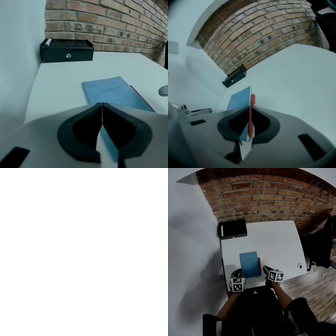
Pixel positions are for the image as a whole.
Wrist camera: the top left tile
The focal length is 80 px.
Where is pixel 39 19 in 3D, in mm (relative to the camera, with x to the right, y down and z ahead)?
(-220, -273, 264)

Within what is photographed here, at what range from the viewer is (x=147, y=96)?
0.715 feet

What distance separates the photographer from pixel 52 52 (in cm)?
30.7

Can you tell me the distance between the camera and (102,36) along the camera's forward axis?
431 mm

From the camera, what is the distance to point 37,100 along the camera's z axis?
199 mm

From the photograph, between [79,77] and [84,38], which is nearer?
[79,77]

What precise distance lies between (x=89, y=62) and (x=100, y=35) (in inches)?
8.77

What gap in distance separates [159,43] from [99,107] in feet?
3.711

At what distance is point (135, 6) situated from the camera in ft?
0.959

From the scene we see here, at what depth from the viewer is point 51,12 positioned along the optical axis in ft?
0.950

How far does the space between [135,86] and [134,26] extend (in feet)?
1.700

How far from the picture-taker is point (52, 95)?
21.6cm

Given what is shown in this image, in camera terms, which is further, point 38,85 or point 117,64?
point 117,64

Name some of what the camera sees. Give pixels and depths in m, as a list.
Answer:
- notebook (109,90): 0.224 m

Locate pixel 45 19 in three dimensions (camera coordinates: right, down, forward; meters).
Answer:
(-0.218, -0.314, 0.308)

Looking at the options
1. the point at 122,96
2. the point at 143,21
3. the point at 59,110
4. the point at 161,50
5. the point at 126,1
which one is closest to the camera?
the point at 59,110

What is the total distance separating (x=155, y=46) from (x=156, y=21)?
312mm

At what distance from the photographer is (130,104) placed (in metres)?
0.186
